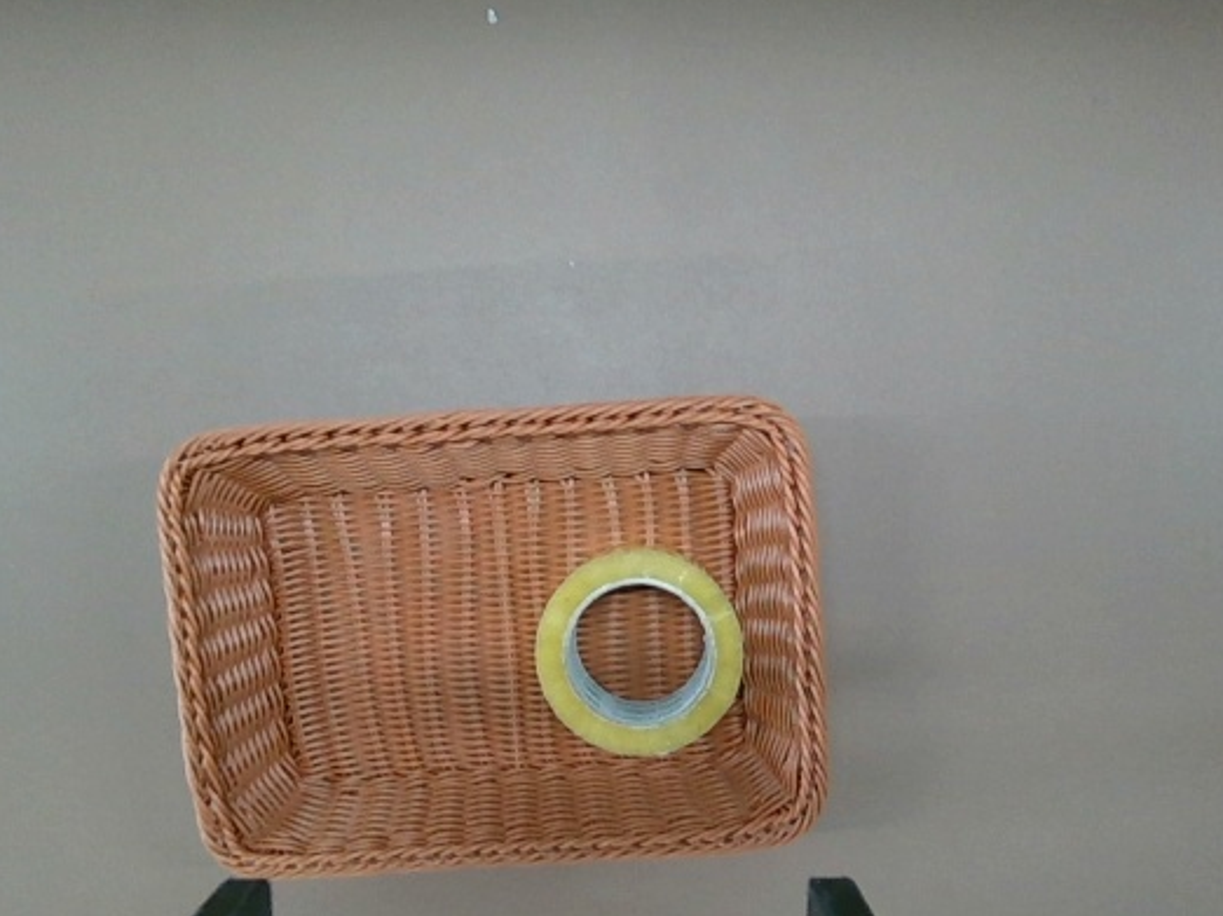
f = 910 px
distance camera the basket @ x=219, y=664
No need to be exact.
50 cm
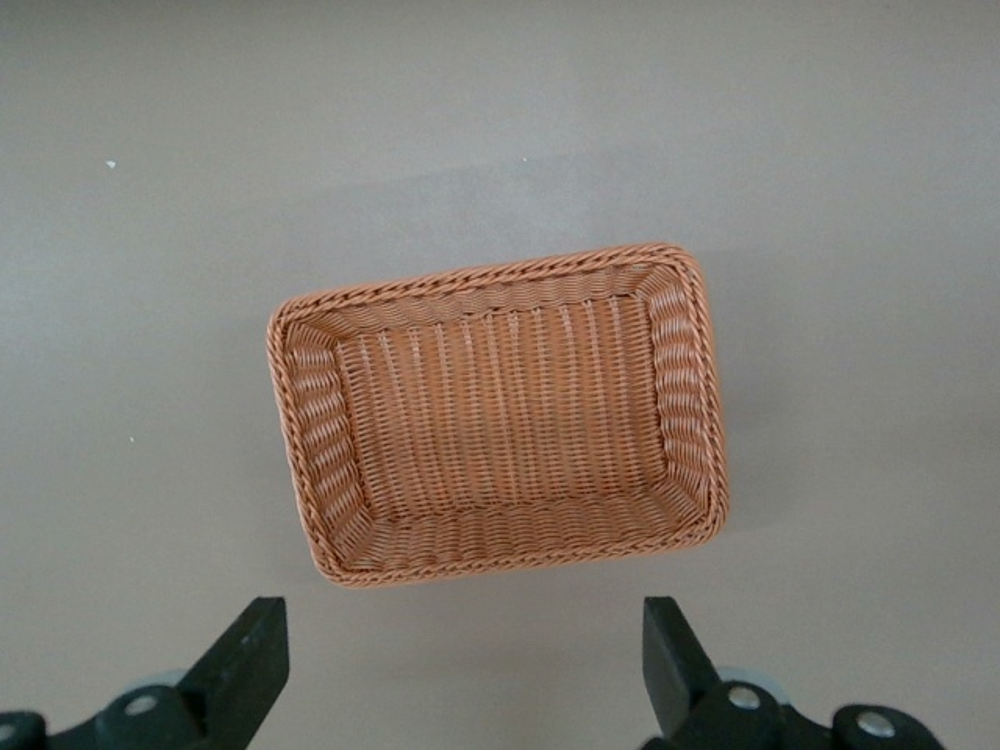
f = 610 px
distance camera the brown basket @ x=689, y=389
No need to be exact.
48 cm
